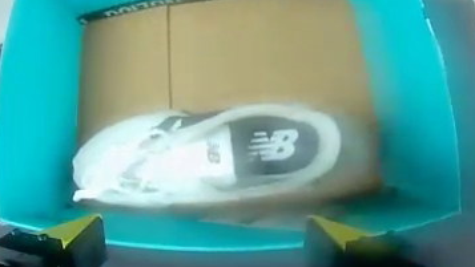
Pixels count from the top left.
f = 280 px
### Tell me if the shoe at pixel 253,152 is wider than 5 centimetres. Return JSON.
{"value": true}

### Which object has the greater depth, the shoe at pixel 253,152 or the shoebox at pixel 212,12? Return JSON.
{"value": "shoebox"}

